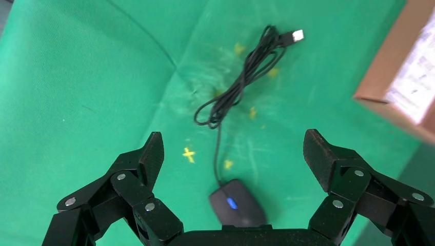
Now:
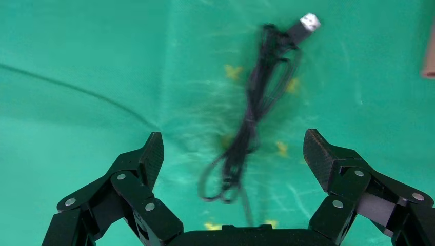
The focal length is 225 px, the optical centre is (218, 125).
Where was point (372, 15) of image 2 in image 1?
[337, 45]
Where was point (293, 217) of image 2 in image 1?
[243, 163]
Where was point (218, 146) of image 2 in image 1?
[212, 94]
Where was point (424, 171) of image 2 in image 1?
hidden
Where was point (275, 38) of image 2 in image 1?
[272, 35]
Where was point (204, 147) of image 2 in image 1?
[203, 92]
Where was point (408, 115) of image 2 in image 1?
[339, 121]
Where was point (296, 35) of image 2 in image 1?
[286, 39]
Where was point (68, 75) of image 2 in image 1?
[131, 8]
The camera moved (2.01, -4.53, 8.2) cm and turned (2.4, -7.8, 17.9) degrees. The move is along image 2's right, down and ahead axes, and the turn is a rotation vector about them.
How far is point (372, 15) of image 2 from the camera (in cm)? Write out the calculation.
Match in image 1: (337, 45)
Lens distortion: small
Corrected for the turn = (337, 45) rotated by (-2.4, 7.8, -17.9) degrees = (344, 10)
Parallax in x = 344 - 372 = -28 px
Pixels from centre = 344 - 218 = 126 px
Depth = (focal length · move right - pixels from centre · move ahead) / parallax = (225 · 2.01 - 126 · 8.2) / (-28) = (452.25 - 1033.2) / (-28) = -580.95 / (-28) = 20.7 cm
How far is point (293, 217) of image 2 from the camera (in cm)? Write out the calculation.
Match in image 1: (243, 163)
Lens distortion: small
Corrected for the turn = (243, 163) rotated by (-2.4, 7.8, -17.9) degrees = (287, 159)
Parallax in y = 159 - 217 = -58 px
Pixels from centre = 159 - 125 = 34 px
Depth = (focal length · move down - pixels from centre · move ahead) / parallax = (225 · (-4.53) - 34 · 8.2) / (-58) = (-1019.25 - 278.8) / (-58) = -1298.05 / (-58) = 22.4 cm
